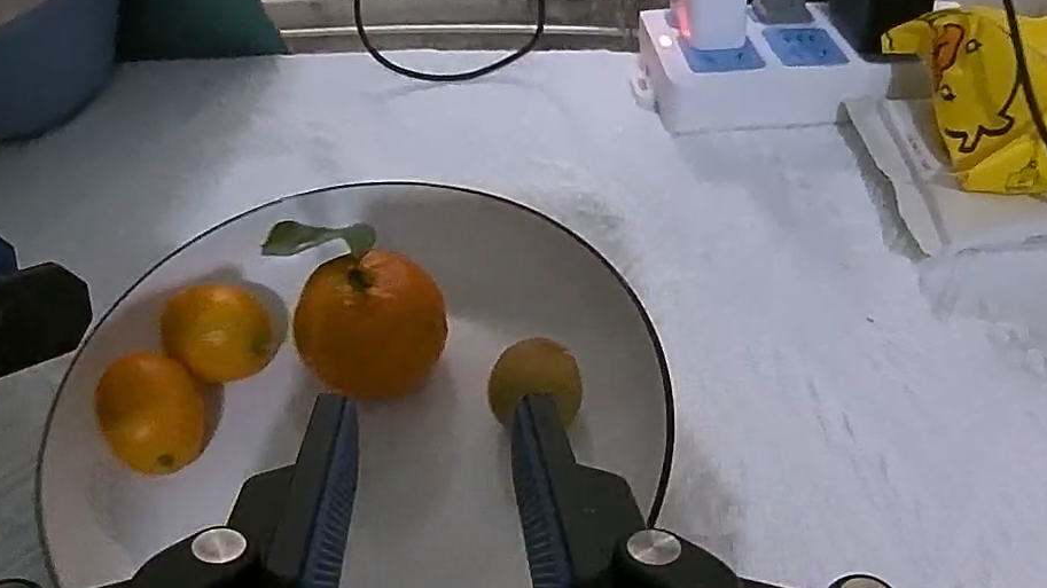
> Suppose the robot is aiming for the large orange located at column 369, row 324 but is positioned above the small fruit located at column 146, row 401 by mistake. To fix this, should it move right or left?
right
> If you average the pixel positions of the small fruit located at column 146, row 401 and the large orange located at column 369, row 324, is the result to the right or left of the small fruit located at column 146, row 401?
right
